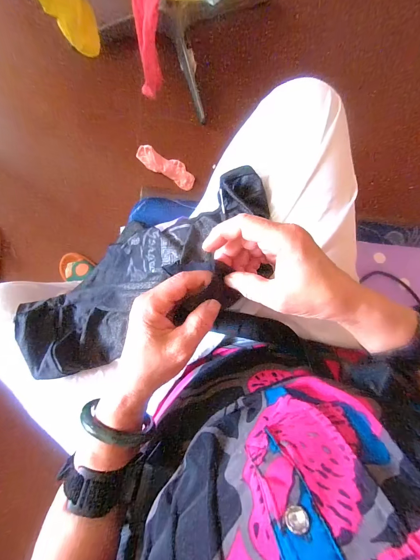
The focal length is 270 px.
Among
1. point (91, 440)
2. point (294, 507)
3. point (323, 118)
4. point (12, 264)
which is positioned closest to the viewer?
point (294, 507)

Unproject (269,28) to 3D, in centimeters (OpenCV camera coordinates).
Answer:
(17.0, -71.4, 78.0)

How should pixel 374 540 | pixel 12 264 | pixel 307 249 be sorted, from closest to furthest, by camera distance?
pixel 374 540 → pixel 307 249 → pixel 12 264

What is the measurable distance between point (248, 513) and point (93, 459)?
13.4 centimetres

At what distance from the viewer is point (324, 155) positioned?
30.8 cm

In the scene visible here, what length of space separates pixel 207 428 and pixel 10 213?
963mm

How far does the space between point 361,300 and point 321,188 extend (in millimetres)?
151

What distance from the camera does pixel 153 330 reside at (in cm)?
22.7

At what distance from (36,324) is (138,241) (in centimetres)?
19.2

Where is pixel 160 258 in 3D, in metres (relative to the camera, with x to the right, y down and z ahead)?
(-0.064, -0.028, 0.353)

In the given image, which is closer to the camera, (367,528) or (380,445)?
(367,528)

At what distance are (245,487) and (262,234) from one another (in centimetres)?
17.6

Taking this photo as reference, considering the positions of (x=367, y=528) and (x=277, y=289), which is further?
(x=277, y=289)

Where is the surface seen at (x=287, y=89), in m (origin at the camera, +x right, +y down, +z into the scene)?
(0.094, -0.232, 0.334)

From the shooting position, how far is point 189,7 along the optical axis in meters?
0.78

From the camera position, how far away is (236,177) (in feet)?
1.02

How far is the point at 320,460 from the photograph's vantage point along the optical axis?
167 mm

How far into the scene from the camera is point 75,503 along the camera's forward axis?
0.22 metres

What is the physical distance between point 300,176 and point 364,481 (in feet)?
0.92

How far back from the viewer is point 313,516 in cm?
14.6

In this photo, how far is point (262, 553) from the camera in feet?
0.48

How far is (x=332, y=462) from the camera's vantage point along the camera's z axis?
165 mm
